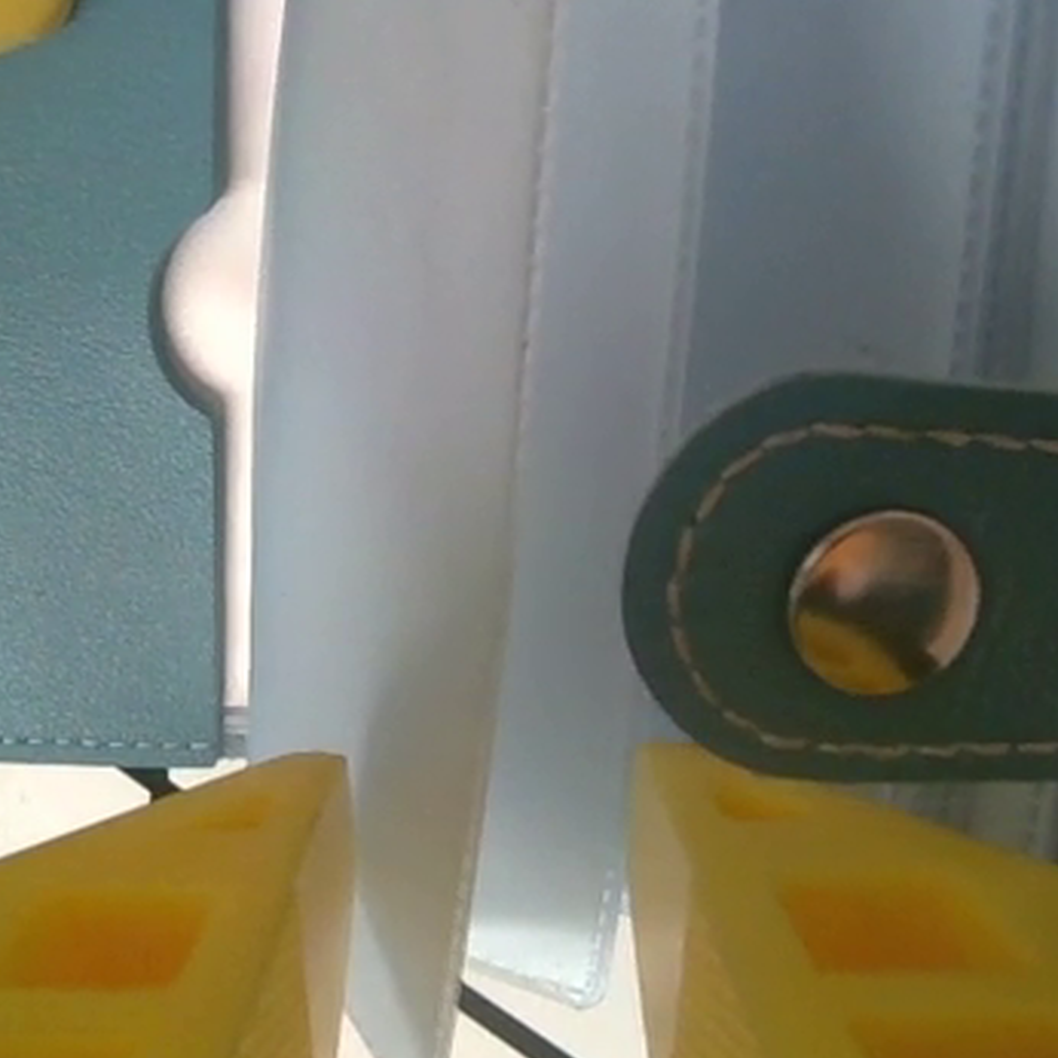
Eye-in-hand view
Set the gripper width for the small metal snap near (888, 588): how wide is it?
0.010 meters
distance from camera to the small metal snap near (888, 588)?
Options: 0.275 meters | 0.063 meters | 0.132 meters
0.063 meters
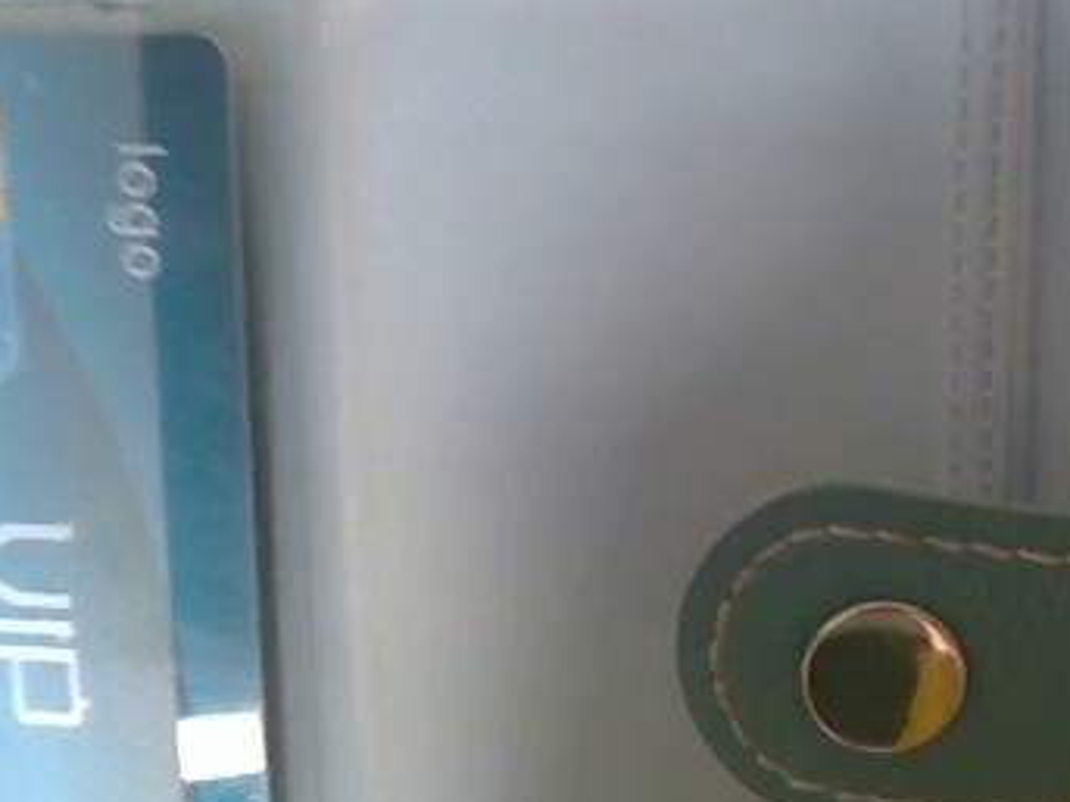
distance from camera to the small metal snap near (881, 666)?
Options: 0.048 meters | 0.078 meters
0.078 meters
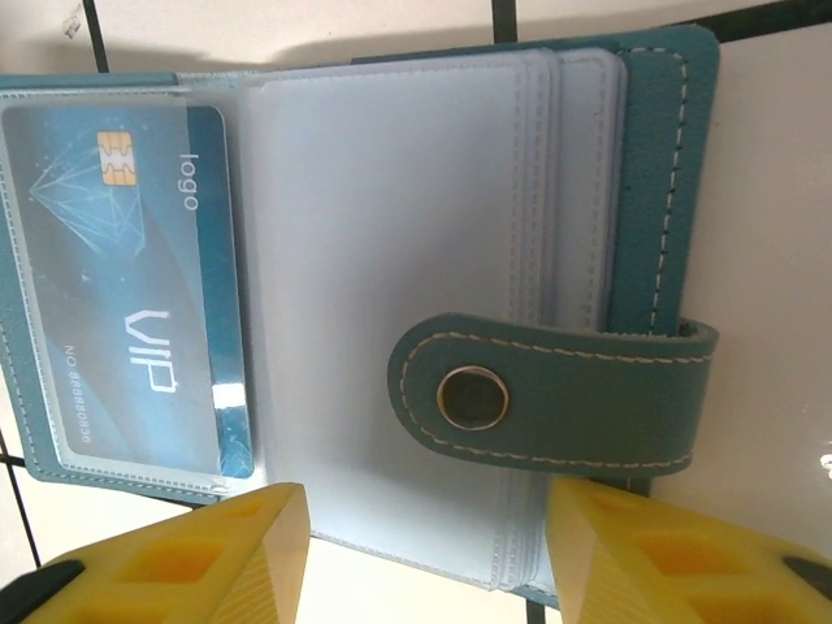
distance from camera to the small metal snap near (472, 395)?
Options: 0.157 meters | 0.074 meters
0.074 meters
